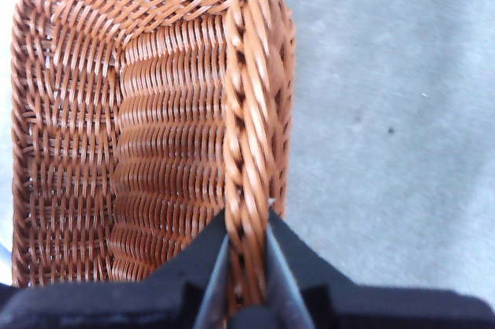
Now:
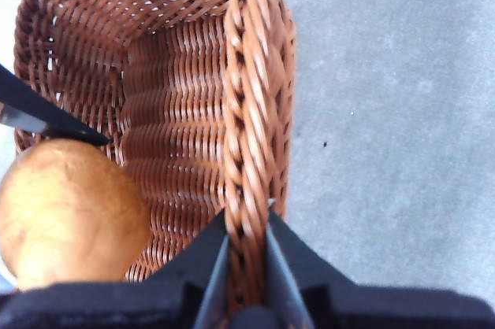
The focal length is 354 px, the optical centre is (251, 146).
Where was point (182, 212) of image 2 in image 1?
moved
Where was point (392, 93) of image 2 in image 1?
[475, 71]
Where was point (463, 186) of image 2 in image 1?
out of view
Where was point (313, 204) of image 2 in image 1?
[376, 199]
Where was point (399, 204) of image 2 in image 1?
[483, 201]
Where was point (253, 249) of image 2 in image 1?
moved
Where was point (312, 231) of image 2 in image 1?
[376, 230]
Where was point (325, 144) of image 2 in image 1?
[390, 130]
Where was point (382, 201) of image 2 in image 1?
[462, 197]
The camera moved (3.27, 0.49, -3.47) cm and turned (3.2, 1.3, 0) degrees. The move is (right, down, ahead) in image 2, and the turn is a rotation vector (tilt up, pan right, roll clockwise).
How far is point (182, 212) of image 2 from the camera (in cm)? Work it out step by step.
In image 1: it moved, so can't triangulate
Depth by eye ≈ 20.4 cm
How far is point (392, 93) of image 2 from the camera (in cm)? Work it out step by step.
In image 1: (475, 71)
Lens distortion: small
Corrected for the turn = (475, 71) rotated by (-3.2, -1.3, 0) degrees = (462, 92)
Disparity in x = 462 − 392 = 70 px
Pixels from centre = 462 − 251 = 211 px
Depth = (focal length × move right − pixels from centre × move ahead) / disparity = (354 × 3.27 − 211 × (-3.47)) / 70 = (1157.58 − (-732.17)) / 70 = 1889.75 / 70 = 27.0 cm
